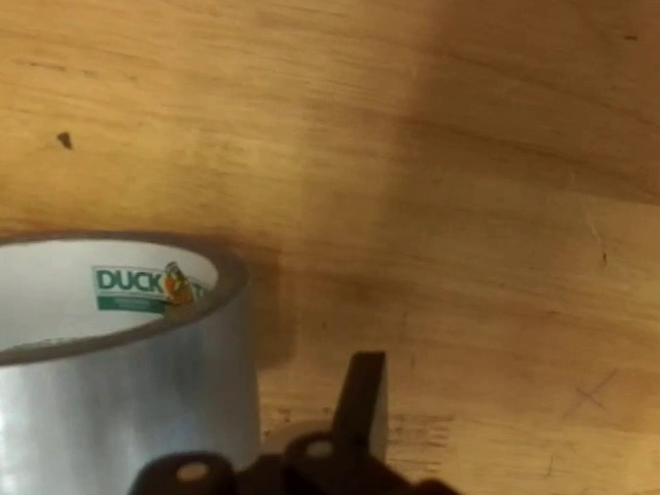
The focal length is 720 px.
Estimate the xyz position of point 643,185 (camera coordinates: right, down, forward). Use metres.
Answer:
(0.093, -0.019, 0.201)

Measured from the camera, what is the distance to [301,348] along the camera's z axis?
22.2cm

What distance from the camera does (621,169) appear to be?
0.200 metres

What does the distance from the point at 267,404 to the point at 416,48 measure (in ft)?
0.383

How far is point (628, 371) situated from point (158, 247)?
0.147 m

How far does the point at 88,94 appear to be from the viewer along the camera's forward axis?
204 millimetres

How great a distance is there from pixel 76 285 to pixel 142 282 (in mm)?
17

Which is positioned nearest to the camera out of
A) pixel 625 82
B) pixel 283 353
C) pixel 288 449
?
pixel 288 449

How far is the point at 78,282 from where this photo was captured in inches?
8.01

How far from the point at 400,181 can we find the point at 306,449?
107mm

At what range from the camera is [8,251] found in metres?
0.202

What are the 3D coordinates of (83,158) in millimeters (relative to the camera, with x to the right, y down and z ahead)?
(-66, -24, 209)

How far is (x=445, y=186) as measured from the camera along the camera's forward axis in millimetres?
205

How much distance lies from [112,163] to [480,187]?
102 millimetres

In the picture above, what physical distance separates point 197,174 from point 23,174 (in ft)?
0.151

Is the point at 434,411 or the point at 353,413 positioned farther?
the point at 434,411

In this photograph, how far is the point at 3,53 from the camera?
0.665ft

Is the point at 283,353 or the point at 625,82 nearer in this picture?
the point at 625,82

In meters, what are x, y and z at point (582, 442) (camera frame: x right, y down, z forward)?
(0.084, 0.065, 0.226)

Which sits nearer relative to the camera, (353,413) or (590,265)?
(353,413)

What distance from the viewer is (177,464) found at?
11.1 cm

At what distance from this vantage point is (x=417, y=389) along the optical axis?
0.734ft

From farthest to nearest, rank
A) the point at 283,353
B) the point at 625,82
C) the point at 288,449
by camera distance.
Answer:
the point at 283,353
the point at 625,82
the point at 288,449
